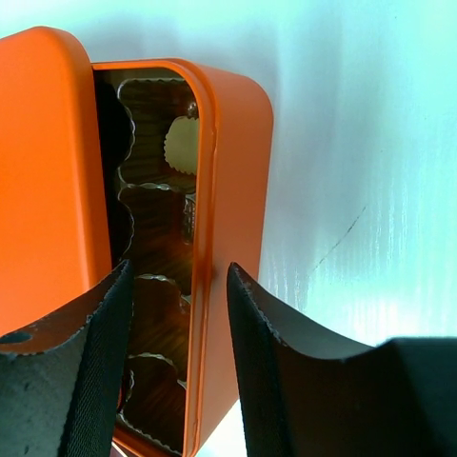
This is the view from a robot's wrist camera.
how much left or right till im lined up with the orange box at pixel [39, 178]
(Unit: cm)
left 5.8

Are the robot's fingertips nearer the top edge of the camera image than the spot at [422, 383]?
yes

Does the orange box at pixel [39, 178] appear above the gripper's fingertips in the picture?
yes

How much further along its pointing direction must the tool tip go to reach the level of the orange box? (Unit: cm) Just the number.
3.2

